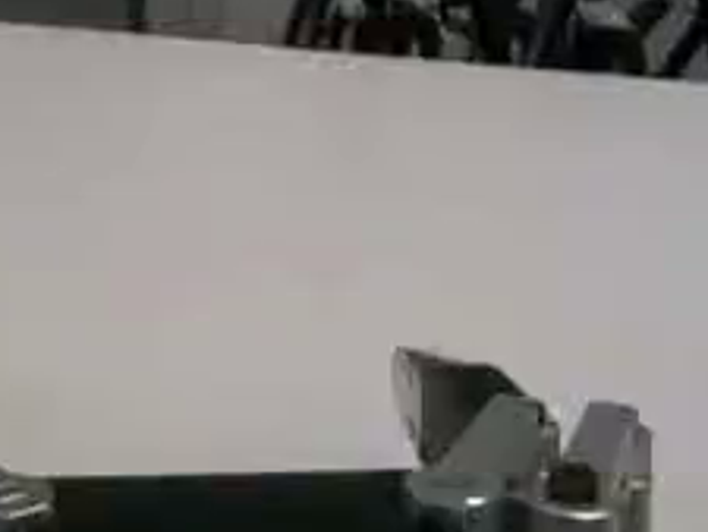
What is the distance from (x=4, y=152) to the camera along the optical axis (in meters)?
0.476

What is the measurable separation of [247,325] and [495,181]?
0.177 m

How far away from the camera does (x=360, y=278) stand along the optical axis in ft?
1.368

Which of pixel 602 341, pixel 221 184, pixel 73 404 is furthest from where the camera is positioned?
pixel 221 184

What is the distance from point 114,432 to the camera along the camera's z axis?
31.8 cm

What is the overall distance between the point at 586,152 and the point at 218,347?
0.261 m

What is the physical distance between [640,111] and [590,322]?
233 mm

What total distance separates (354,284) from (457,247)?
5.8 centimetres

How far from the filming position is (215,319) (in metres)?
0.380

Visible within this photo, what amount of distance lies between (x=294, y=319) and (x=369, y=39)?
0.809 meters

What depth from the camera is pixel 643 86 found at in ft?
2.107

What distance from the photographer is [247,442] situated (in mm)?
323

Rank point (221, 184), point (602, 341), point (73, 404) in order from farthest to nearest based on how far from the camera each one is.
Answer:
point (221, 184) > point (602, 341) > point (73, 404)

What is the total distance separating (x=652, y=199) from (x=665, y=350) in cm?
12.8

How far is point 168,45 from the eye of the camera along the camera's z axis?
0.623 meters

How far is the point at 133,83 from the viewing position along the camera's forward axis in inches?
22.39

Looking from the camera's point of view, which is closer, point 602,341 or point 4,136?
point 602,341

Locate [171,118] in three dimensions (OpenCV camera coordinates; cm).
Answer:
(-9.5, -7.7, 53.0)

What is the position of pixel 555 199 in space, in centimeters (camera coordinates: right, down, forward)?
(8.9, -3.1, 49.8)

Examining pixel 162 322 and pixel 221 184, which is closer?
pixel 162 322

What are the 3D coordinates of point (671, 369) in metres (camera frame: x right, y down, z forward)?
(0.107, 0.035, 0.390)

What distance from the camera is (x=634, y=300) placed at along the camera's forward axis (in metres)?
0.429
